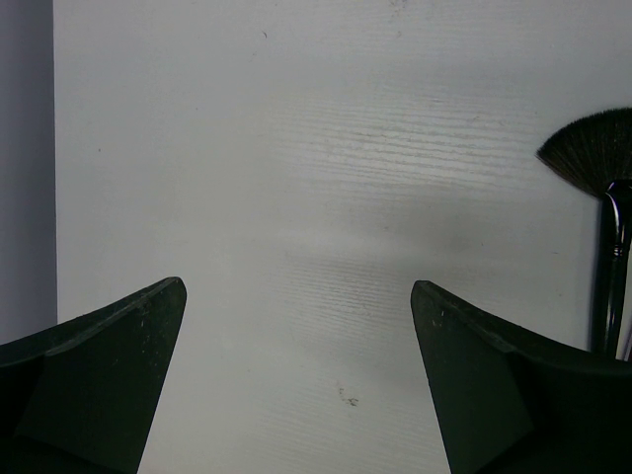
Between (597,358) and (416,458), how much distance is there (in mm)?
238

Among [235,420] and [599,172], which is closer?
[599,172]

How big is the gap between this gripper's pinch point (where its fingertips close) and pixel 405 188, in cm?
13.2

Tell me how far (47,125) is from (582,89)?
16.18 inches

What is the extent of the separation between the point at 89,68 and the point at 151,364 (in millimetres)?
294

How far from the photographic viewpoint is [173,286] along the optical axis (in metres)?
0.140

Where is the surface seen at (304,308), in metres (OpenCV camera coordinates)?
(-0.005, 0.048, 0.283)

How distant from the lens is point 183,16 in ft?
0.920

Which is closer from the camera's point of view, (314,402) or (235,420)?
(314,402)

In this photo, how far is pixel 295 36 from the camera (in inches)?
10.15

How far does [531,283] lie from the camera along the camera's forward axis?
0.772 ft

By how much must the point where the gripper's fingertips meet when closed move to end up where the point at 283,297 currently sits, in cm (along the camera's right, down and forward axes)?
(-1.5, 2.3, 13.7)

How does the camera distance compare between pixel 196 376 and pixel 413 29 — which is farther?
pixel 196 376

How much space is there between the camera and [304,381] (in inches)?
11.48

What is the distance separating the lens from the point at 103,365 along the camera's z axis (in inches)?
3.68

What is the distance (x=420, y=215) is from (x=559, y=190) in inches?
3.17

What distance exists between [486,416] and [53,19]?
1.345ft

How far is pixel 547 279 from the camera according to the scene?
0.763 feet

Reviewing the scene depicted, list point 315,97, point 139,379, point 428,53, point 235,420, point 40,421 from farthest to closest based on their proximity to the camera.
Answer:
1. point 235,420
2. point 315,97
3. point 428,53
4. point 139,379
5. point 40,421

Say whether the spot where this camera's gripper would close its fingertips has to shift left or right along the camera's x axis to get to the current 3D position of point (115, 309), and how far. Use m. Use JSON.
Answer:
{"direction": "left", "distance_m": 0.050}

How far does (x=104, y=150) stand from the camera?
1.045ft

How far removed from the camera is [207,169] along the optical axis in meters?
0.291

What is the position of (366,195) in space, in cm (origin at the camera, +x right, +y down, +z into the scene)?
(3.7, -3.2, 25.8)

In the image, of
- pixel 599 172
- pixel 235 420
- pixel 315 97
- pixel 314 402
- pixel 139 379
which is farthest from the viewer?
pixel 235 420

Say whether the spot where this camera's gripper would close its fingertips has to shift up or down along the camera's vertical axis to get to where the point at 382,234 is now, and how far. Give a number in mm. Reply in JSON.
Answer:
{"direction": "up", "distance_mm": 23}

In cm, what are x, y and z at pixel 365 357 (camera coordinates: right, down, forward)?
(3.8, 8.1, 27.4)

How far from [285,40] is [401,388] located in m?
0.252
